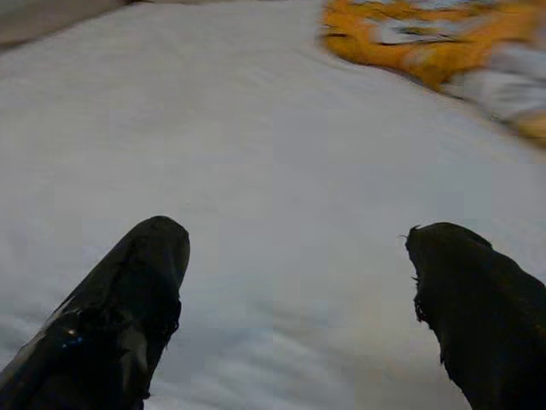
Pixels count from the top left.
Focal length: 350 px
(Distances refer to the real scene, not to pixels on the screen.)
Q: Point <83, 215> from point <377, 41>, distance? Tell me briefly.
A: Roughly 54.2cm.
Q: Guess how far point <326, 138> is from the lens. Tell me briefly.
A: That's 43.9cm.
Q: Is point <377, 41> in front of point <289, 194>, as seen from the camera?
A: nope
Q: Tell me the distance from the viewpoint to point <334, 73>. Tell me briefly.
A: It's about 60.3cm away.
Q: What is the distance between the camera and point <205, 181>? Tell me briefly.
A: Depth: 39.5cm.
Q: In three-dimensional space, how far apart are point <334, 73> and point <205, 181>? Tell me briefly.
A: roughly 34.5cm
